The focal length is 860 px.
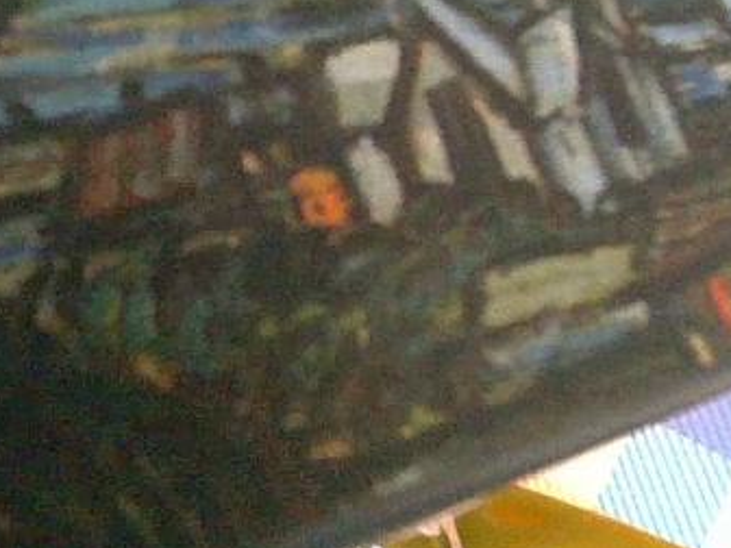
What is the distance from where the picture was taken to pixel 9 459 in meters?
0.045

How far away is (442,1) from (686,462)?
31.06 inches

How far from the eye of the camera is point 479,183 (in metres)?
0.052

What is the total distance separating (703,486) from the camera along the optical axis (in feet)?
2.495

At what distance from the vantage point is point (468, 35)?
5.1cm

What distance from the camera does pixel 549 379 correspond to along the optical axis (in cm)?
5.5

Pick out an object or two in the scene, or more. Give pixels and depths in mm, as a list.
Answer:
- swirl-painted box [301, 109]: 49 mm

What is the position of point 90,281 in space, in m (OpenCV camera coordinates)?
(-0.015, 0.000, 0.046)

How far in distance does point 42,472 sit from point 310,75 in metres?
0.027

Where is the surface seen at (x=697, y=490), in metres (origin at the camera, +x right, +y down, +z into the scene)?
(0.277, 0.180, 0.761)

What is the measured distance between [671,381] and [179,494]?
1.27 inches

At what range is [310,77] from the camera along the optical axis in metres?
0.049

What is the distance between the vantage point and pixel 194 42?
0.046 meters

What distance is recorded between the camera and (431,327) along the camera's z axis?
0.172 feet
